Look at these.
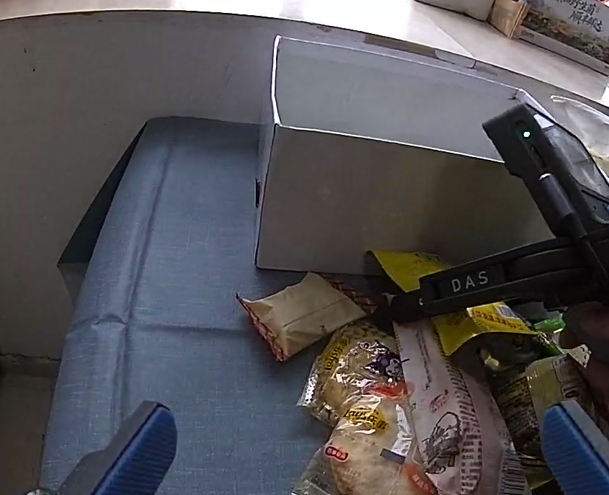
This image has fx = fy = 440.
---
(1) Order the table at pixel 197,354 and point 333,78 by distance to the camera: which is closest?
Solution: The table at pixel 197,354
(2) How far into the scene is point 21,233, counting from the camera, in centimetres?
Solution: 58.4 centimeters
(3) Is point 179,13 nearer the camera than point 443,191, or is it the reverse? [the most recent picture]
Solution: Point 443,191
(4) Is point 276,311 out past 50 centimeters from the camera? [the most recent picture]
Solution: No
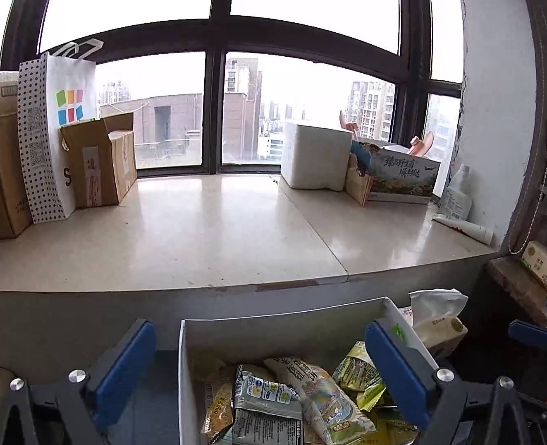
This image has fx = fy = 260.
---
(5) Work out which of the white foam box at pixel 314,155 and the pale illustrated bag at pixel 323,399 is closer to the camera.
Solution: The pale illustrated bag
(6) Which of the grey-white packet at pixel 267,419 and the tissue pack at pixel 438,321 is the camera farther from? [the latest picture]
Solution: The tissue pack
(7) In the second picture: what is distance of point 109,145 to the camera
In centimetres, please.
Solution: 46.6 centimeters
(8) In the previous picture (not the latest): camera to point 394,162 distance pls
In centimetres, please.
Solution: 27.9 centimeters
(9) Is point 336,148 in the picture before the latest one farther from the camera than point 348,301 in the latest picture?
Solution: No
